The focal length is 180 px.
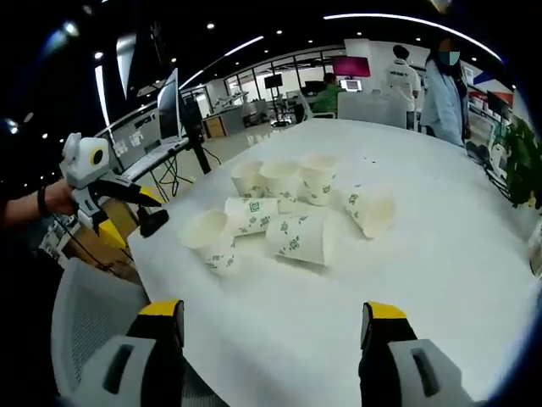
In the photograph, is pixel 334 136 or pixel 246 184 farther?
pixel 334 136

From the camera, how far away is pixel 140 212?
1.64 meters

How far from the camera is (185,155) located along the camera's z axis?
3.85 m

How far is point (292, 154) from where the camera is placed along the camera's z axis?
578mm

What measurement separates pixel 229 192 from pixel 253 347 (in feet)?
1.23

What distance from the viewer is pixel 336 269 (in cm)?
23.4

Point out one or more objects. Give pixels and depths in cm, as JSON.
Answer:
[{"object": "monitor", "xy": [169, 106], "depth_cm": 43.1}]

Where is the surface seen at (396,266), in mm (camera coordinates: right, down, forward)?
(181, 75, 207)

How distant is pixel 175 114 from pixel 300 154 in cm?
42.4

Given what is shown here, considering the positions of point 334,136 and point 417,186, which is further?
point 334,136

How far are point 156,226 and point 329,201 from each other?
1.407ft

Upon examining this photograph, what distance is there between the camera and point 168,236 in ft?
1.21

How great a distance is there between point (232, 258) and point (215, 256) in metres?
0.03

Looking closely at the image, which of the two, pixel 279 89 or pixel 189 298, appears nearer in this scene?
pixel 189 298

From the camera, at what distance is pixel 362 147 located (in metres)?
0.55

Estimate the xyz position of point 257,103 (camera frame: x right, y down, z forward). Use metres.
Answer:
(-0.430, -3.179, 4.341)

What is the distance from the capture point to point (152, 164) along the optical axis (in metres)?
0.41

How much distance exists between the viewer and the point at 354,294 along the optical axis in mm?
197
